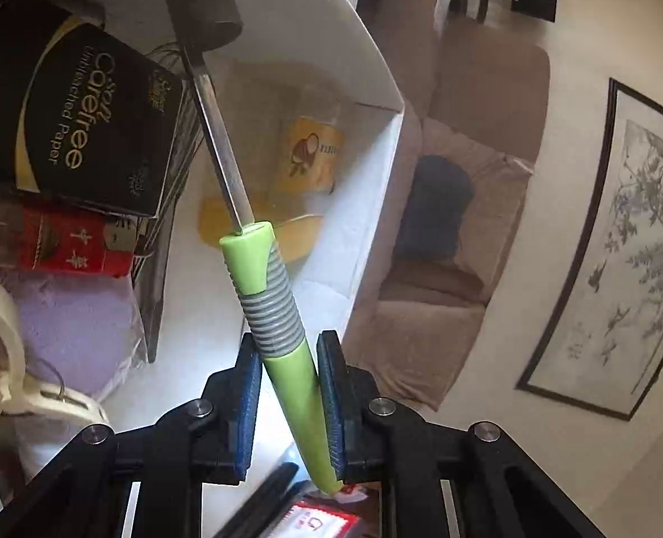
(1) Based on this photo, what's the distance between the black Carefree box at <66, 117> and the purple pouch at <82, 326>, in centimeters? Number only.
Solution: 7.8
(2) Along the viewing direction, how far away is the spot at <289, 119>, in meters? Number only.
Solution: 0.183
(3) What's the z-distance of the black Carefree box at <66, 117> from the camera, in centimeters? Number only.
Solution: 6.2
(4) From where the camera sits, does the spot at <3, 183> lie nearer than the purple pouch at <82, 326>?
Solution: yes
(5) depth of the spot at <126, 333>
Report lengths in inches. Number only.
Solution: 5.1
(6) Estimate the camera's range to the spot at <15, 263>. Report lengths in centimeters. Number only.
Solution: 6.9
